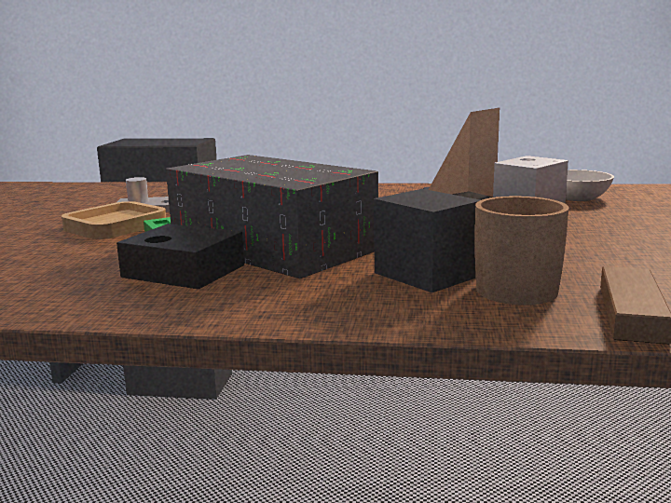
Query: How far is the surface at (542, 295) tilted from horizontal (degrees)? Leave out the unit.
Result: 84
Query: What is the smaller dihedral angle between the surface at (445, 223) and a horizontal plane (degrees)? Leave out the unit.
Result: 90
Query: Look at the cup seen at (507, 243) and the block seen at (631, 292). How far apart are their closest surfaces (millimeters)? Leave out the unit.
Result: 37
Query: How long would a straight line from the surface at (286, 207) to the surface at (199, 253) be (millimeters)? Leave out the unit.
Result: 99
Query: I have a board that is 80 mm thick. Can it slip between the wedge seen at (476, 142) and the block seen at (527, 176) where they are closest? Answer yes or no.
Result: No.
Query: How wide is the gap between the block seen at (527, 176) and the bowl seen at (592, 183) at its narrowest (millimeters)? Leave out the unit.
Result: 21
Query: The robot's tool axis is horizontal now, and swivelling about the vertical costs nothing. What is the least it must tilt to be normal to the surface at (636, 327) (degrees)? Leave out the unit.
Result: 0
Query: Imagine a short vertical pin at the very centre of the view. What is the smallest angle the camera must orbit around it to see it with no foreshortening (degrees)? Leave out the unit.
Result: 17
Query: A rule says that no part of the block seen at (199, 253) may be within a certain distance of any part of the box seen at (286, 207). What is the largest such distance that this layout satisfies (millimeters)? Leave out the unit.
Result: 4
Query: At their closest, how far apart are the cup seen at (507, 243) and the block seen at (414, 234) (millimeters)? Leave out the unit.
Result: 9
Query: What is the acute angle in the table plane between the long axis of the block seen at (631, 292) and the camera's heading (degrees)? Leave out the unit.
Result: 16
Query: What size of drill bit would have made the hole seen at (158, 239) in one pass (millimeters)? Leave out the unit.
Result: 28
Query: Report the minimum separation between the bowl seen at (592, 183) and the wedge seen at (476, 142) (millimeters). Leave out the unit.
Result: 73
